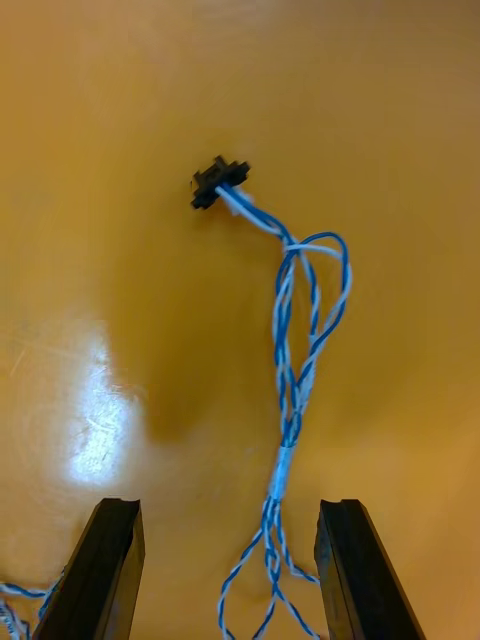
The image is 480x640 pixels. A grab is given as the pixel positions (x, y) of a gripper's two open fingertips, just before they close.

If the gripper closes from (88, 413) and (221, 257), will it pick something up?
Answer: No

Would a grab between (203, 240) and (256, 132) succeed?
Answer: Yes

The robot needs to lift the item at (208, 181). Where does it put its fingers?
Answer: [[209, 259], [292, 152]]

